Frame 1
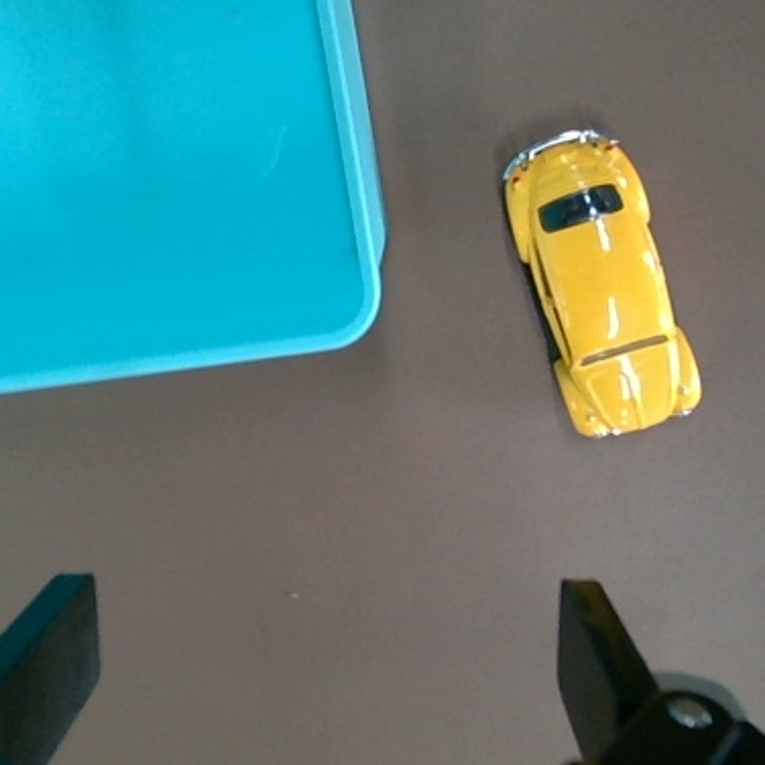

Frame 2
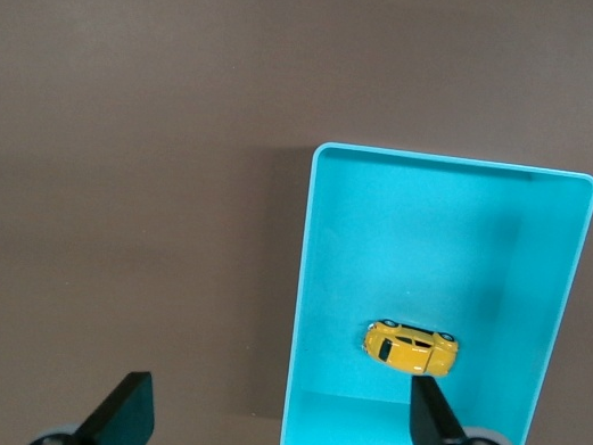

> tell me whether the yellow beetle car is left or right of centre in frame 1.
right
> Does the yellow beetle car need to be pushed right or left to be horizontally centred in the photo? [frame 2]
left
